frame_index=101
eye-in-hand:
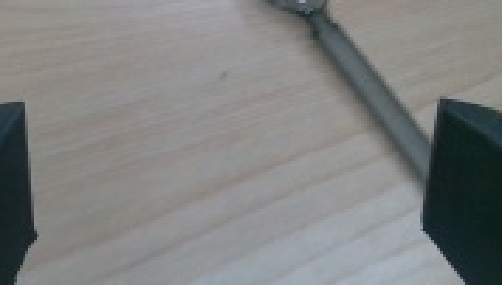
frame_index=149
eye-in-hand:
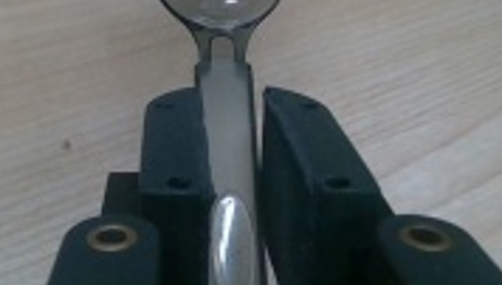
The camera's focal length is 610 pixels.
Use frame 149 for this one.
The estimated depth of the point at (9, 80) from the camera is 14.0 cm.
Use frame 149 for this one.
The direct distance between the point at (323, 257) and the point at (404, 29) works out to 10.0 cm.
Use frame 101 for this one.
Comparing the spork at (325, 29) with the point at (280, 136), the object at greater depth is the spork at (325, 29).
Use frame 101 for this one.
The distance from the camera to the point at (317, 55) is 22.4 cm.
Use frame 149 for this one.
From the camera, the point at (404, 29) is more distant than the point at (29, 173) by 3.4 cm.
